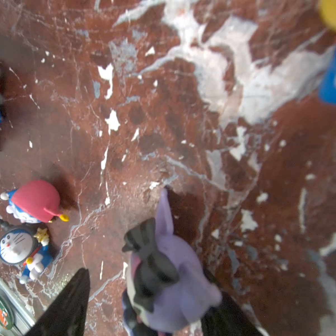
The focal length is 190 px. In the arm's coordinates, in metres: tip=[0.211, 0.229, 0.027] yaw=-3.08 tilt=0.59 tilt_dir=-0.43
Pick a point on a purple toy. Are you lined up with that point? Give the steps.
Purple toy: at (172, 270)
Going straight down, the gripper lands at: (155, 255)
Gap right in the image ≈ 0.022 m
Gap up in the image ≈ 0.021 m, after correcting for the viewing angle (in raw pixels, the point is below the landing spot)
Image right, in the arm's axes = (cos(yaw), sin(yaw)) = (cos(-3.08), sin(-3.08)) = (-0.998, -0.062)
Image up, in the arm's axes = (-sin(yaw), cos(yaw)) = (0.062, -0.998)
Move = gap right * image right + gap up * image up = 0.022 * (-0.998, -0.062) + 0.021 * (0.062, -0.998) = (-0.021, -0.022) m
Goal = tip + move = (0.211, 0.229) + (-0.021, -0.022) = (0.190, 0.207) m
Distance to move = sqrt((-0.021)^2 + (-0.022)^2) = 0.030 m
Lined up (within 0.02 m)? 0.030 >= 0.02, so no
